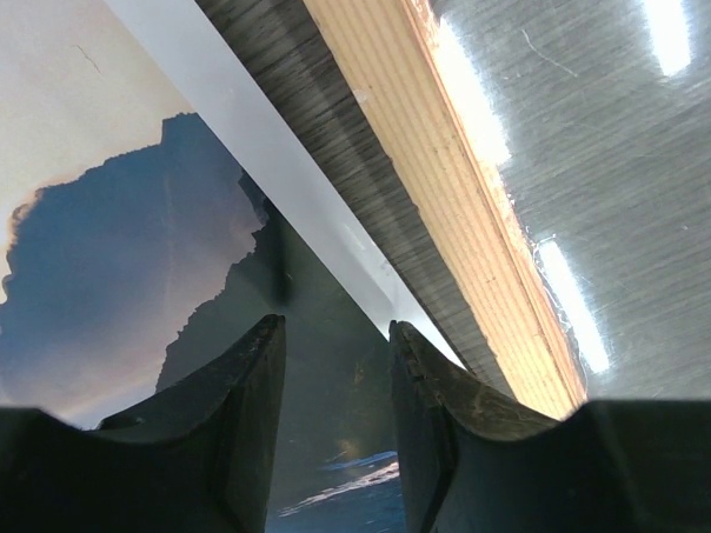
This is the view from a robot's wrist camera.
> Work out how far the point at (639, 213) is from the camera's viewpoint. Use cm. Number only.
14.1
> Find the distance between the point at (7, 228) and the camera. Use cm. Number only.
14.0
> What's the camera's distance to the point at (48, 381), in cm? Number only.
18.3
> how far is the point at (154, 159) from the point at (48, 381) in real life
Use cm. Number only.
10.8
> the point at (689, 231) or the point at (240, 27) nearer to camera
point at (240, 27)
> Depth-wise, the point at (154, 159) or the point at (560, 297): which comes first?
point at (154, 159)
